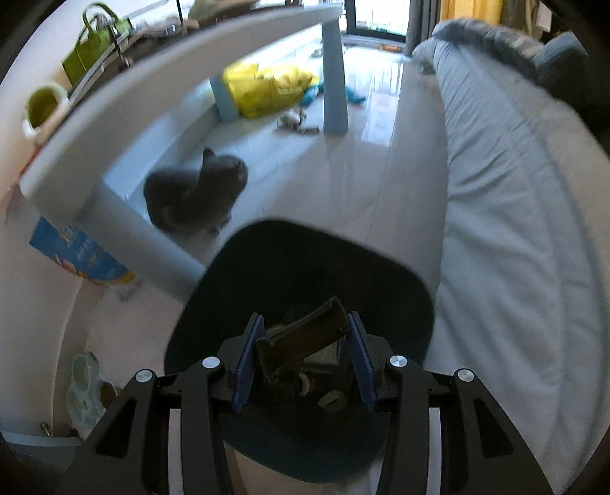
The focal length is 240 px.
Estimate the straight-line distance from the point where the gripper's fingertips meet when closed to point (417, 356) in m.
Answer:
0.121

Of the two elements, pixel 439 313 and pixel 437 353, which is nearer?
pixel 437 353

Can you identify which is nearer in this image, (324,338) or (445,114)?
(324,338)

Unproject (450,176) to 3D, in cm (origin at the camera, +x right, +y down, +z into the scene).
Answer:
(26.4, -14.6, 34.5)

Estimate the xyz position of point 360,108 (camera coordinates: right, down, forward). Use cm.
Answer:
(22.1, -58.7, 77.3)

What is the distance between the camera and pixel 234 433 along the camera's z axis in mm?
173

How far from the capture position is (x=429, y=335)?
171mm

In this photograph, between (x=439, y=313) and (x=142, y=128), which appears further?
(x=439, y=313)

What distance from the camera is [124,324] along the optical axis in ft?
1.548

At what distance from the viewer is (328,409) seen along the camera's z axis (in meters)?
0.350

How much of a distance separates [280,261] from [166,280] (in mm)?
146

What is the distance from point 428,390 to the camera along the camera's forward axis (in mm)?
62

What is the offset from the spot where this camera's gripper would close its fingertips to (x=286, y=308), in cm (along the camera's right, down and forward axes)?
(-3.6, 6.1, 31.2)

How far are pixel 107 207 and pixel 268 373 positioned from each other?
175 millimetres

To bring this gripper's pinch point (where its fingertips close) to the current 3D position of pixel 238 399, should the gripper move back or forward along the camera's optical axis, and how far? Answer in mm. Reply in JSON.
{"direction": "back", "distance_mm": 64}

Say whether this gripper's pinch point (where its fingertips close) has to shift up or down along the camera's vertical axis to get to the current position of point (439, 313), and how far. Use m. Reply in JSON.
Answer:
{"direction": "down", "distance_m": 0.028}

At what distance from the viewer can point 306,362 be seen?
1.349 feet

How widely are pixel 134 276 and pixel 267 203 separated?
0.415 metres

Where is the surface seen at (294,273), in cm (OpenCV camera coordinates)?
(-1.4, 2.3, 33.4)

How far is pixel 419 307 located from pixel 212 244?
20.16 inches

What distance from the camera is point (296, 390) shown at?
38.4 centimetres

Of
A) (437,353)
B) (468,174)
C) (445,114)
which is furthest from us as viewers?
(445,114)

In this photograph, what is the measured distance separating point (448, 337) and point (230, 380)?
0.685ft

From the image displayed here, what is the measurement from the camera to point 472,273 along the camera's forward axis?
0.191 metres

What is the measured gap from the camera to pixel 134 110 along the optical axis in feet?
0.370

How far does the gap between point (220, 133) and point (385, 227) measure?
28.21 inches

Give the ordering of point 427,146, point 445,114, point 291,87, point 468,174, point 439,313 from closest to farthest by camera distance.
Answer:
point 439,313 → point 468,174 → point 445,114 → point 427,146 → point 291,87
